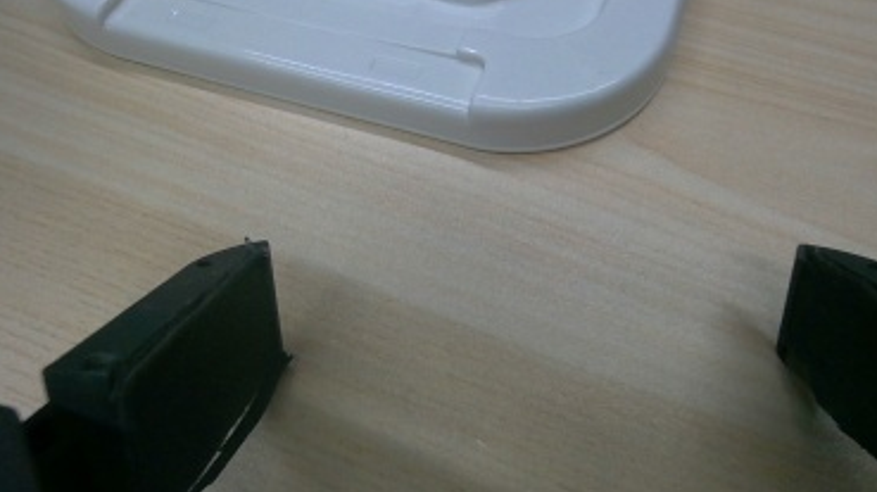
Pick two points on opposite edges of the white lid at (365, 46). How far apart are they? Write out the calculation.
Physical size ~ 13.9 cm
Opposite edges: (98, 46), (671, 46)
Apparent size = 671 - 98 = 573 px
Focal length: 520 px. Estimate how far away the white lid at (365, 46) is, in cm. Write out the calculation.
Depth = focal length * physical size / apparent size = 520 * 13.9 / 573 = 12.6 cm
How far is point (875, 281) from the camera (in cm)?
6.9
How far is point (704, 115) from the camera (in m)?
0.122
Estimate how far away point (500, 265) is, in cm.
10.5
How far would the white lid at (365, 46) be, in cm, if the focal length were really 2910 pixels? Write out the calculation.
Depth = focal length * physical size / apparent size = 2910 * 13.9 / 573 = 70.6 cm
